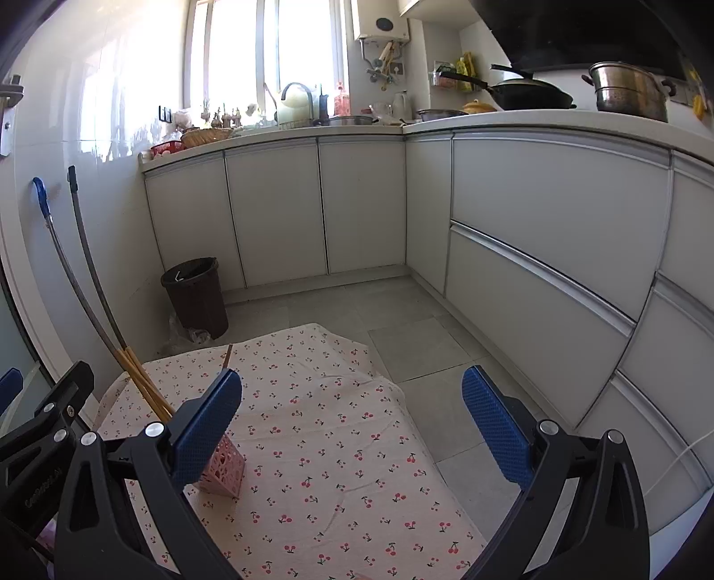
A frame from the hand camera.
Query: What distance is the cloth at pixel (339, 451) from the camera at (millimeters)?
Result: 358
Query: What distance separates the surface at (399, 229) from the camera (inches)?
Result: 51.8
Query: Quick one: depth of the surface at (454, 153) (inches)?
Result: 31.5
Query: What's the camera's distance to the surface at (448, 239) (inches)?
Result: 38.3
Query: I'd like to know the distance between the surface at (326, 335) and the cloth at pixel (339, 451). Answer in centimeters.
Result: 29.9
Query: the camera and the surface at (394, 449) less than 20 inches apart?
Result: yes
